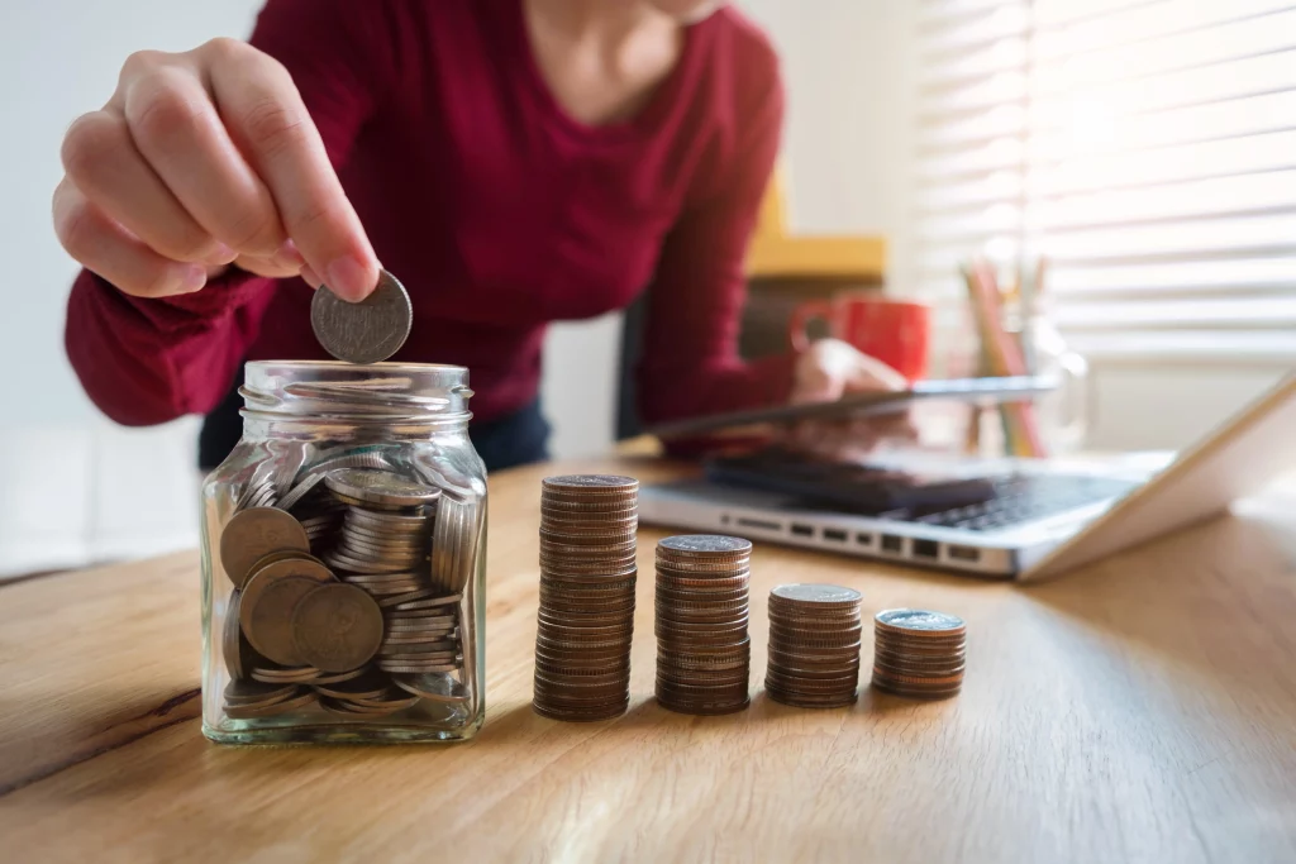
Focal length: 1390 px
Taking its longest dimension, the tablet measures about 21.3cm.
